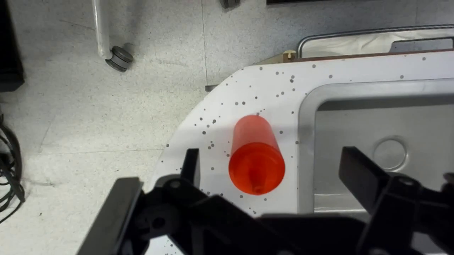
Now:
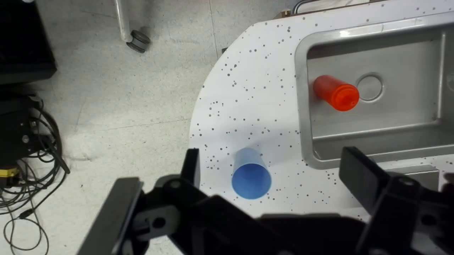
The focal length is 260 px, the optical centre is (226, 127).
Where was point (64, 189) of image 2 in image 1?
[19, 216]
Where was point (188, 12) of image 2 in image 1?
[178, 31]
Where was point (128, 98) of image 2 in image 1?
[103, 119]
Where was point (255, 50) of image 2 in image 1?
[243, 103]
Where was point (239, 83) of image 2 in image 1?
[218, 144]
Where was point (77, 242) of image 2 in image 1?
out of view
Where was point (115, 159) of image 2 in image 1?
[81, 187]
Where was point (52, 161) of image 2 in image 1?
[8, 184]
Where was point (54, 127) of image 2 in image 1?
[15, 145]
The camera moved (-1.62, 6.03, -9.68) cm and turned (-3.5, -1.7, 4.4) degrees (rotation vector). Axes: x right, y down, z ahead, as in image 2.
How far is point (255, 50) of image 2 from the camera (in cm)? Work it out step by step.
Same point in image 1: (243, 103)
Lens distortion: small
Without the rotation = (243, 103) rotated by (3.5, 1.7, -4.4) degrees = (248, 85)
Disparity in y = 85 - 50 = 35 px
Pixels from centre = 85 - 127 = -42 px
Depth = (focal length × move down - pixels from centre × move ahead) / disparity = (260 × 6.03 - (-42) × (-9.68)) / 35 = (1567.8 - 406.56) / 35 = 1161.24 / 35 = 33.2 cm
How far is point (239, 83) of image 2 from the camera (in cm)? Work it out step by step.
Same point in image 1: (218, 144)
Lens distortion: small
Without the rotation = (218, 144) rotated by (3.5, 1.7, -4.4) degrees = (226, 128)
Disparity in y = 128 - 83 = 45 px
Pixels from centre = 128 - 127 = 1 px
Depth = (focal length × move down - pixels from centre × move ahead) / disparity = (260 × 6.03 - 1 × (-9.68)) / 45 = (1567.8 - (-9.68)) / 45 = 1577.48 / 45 = 35.1 cm
